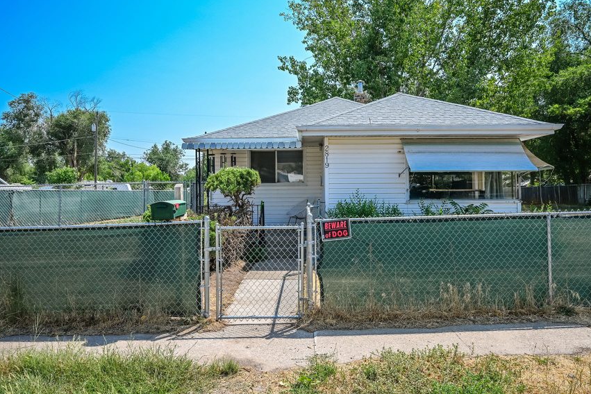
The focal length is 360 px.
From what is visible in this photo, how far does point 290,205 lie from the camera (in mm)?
11977

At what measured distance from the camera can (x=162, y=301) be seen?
4.78m

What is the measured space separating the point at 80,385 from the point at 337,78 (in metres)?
21.9

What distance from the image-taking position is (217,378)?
11.6 ft

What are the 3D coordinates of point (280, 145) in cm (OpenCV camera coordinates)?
(-44, -161, 1112)

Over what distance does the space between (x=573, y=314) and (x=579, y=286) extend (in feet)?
1.31

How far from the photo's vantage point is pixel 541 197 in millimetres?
29896

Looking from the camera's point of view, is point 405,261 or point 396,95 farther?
point 396,95

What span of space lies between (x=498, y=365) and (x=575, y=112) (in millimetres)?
22216

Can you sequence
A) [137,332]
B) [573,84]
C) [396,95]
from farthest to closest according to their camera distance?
[573,84], [396,95], [137,332]

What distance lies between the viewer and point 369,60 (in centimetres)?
2071

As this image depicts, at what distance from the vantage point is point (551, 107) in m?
20.8

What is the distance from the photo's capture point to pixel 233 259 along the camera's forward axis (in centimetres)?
757

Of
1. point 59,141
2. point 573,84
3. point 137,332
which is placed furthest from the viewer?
point 59,141

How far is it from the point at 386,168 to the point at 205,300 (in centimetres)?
569

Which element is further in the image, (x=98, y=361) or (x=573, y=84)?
(x=573, y=84)

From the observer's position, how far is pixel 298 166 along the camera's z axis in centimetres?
1201

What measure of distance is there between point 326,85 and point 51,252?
19860 mm

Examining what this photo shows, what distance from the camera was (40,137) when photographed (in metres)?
43.9

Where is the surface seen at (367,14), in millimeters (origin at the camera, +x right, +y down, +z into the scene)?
(4779, -12160, 23523)

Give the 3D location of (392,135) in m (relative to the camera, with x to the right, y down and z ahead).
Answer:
(2.34, -1.50, 8.63)

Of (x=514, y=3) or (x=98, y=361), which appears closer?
(x=98, y=361)

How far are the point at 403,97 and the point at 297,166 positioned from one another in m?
3.99
